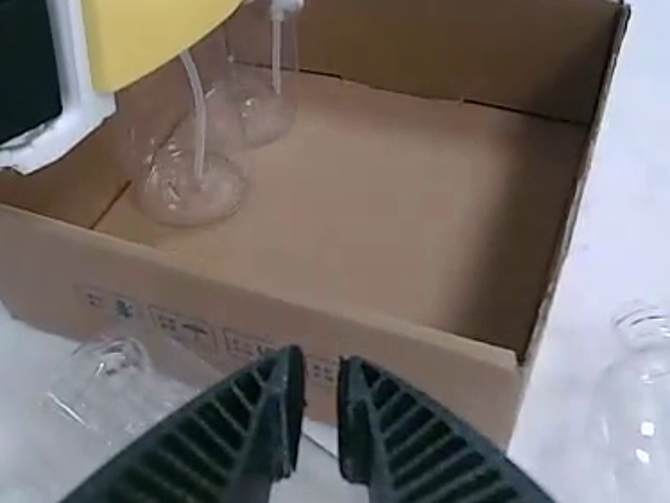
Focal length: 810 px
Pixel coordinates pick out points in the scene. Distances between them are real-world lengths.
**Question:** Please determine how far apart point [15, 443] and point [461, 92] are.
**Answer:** 8.3 in

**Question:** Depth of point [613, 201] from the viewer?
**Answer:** 11.7 in

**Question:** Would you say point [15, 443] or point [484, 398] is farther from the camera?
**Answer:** Point [15, 443]

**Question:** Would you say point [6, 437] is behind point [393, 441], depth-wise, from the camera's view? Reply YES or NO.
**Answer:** YES

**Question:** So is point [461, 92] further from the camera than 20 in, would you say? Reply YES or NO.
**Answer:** NO

